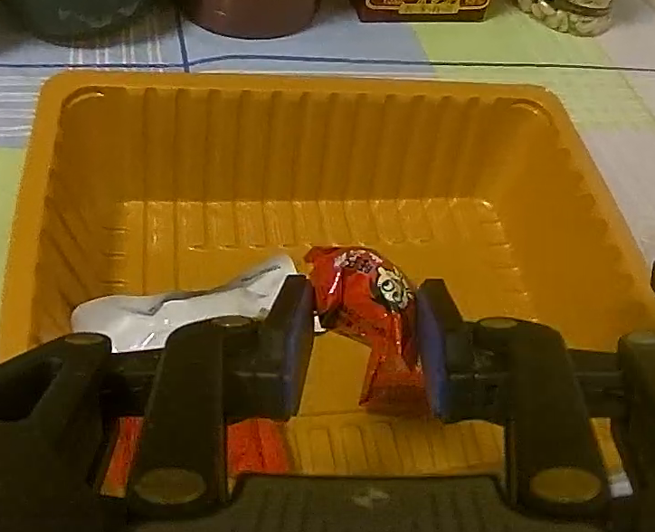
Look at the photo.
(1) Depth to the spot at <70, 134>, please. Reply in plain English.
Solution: The range from the camera to the spot at <70, 134> is 293 mm.
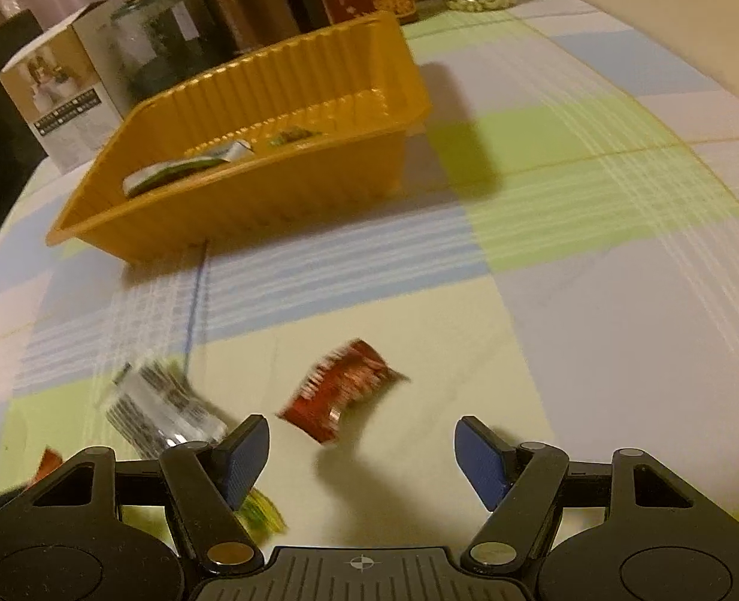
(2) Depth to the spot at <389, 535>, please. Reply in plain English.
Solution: The range from the camera to the spot at <389, 535> is 155 mm.
